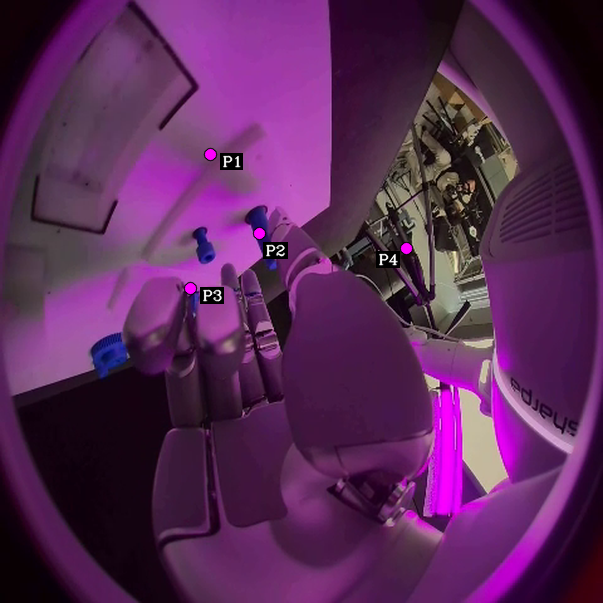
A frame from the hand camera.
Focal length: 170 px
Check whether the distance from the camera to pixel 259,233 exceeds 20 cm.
nope

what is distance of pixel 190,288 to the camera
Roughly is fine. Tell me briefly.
Pixel 190,288 is at a depth of 18 cm.

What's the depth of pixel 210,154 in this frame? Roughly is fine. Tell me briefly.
Pixel 210,154 lies at roughly 7 cm from the camera.

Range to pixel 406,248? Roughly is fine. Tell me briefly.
From the lens, pixel 406,248 is about 60 cm away.

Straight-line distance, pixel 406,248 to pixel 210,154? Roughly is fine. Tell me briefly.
From pixel 406,248 to pixel 210,154 it is 74 cm.

